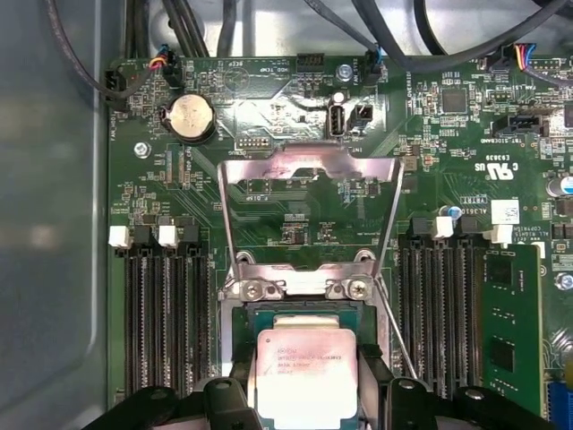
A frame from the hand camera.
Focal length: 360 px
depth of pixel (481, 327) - 15 cm
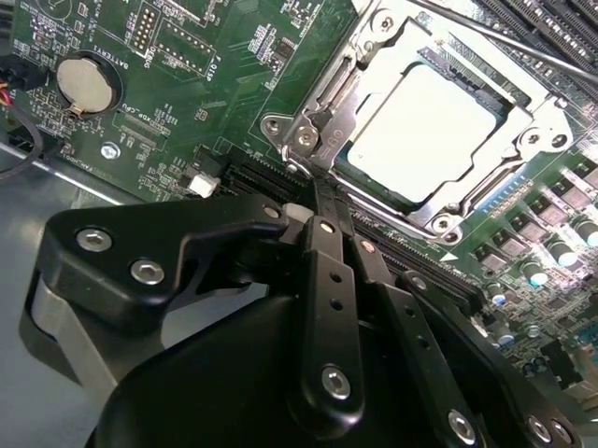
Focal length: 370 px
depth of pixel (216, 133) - 15 cm
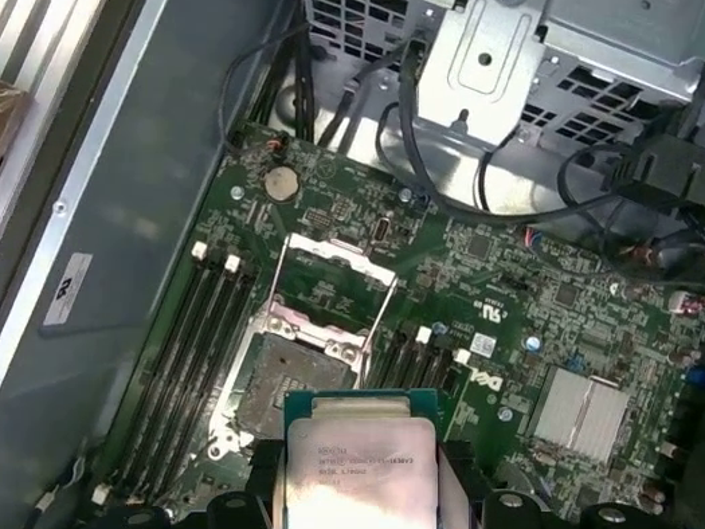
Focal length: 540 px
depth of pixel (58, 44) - 34 cm
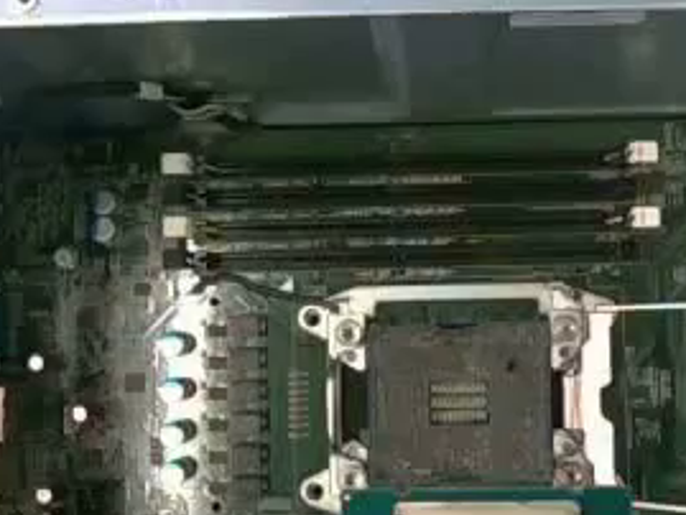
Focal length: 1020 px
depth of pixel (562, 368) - 32 cm
